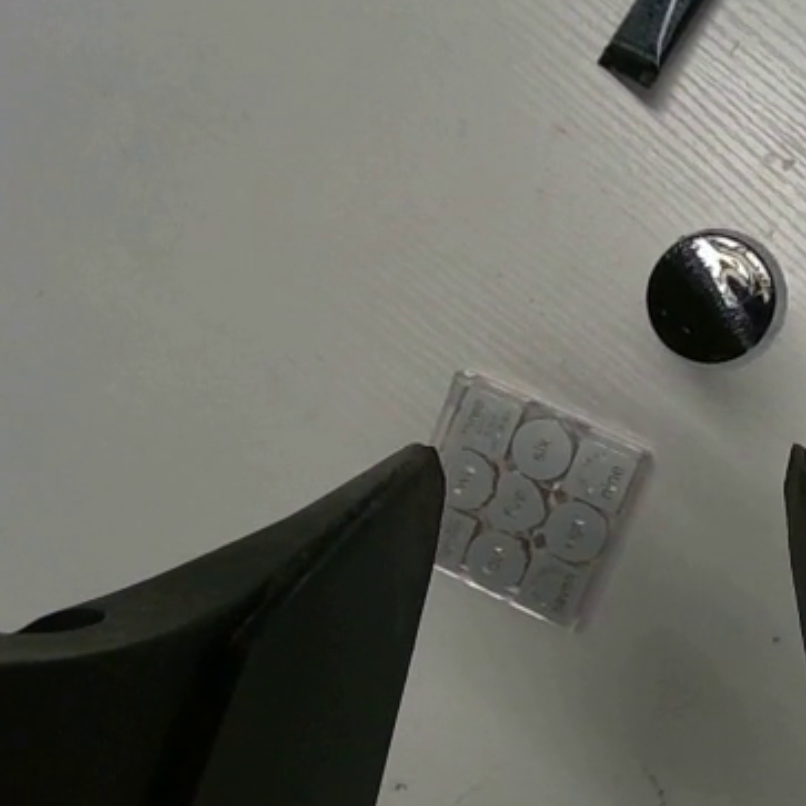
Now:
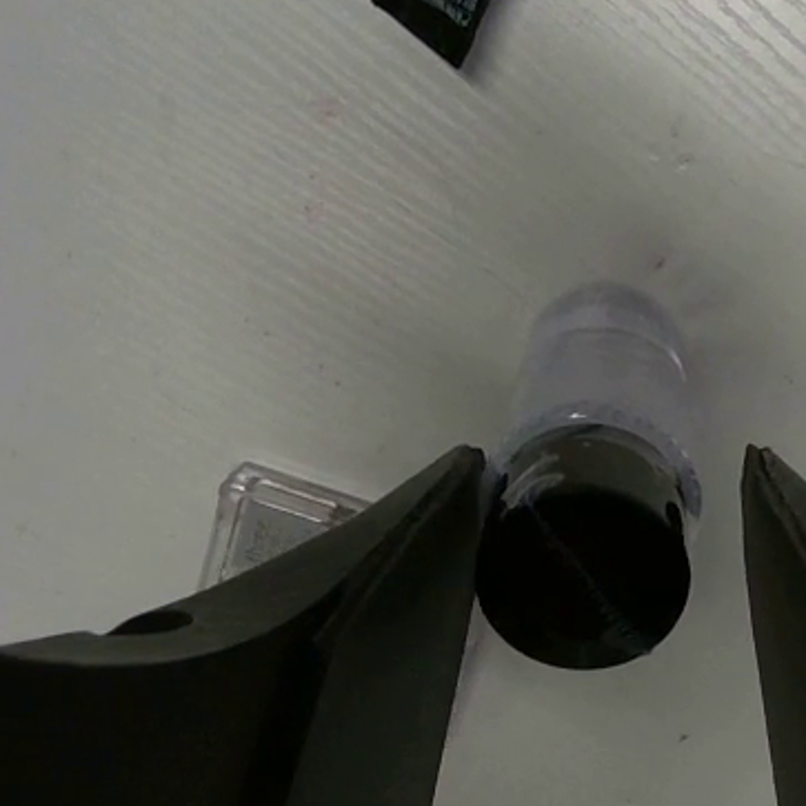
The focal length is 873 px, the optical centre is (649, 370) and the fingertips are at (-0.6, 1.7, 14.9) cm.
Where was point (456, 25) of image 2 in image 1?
[649, 63]
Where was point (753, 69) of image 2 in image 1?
out of view
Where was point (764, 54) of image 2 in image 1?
out of view
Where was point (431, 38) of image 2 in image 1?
[632, 75]
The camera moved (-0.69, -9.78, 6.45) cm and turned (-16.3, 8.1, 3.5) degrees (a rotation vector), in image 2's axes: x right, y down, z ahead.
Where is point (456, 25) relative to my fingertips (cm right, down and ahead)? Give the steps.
Same point in image 1: (649, 63)
Lens distortion: small
With the camera's turn undone = (649, 63) rotated by (16.3, -8.1, -3.5) degrees = (483, -259)
Parallax in y = -259 - 25 = -284 px
Pixels from centre = -259 - 370 = -629 px
Depth = (focal length * move down - pixels from centre * move ahead) / parallax = (873 * (-9.78) - (-629) * 6.45) / (-284) = (-8537.94 - (-4057.05)) / (-284) = -4480.89 / (-284) = 15.8 cm
Right of the camera = (x - centre x) * depth / focal length = (456 - 649) * 15.8 / 873 = -3.5 cm
Down from the camera = (y - centre y) * depth / focal length = (25 - 370) * 15.8 / 873 = -6.2 cm
From the fingertips = (right, down, depth) - fingertips = (-3.5, -6.2, 15.8) - (-0.6, 1.7, 14.9) = (-2.9, -7.9, 0.9) cm
Between the fingers? no
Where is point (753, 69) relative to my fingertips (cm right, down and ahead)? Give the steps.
Same point in image 1: out of view, so can't triangulate
Depth ~ 17.8 cm
Right of the camera = (x - centre x) * depth / focal length = (753 - 649) * 17.8 / 873 = 2.1 cm
Down from the camera = (y - centre y) * depth / focal length = (69 - 370) * 17.8 / 873 = -6.1 cm
From the fingertips = (right, down, depth) - fingertips = (2.1, -6.1, 17.8) - (-0.6, 1.7, 14.9) = (2.7, -7.8, 2.9) cm
Between the fingers? no
